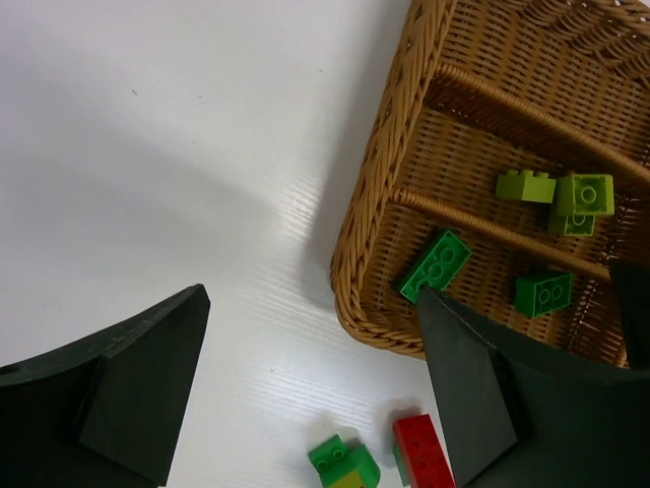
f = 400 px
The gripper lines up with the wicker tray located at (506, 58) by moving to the right.
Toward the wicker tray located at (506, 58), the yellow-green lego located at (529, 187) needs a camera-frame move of 0.5 inches to the left, 4.3 inches up and 0.5 inches forward.
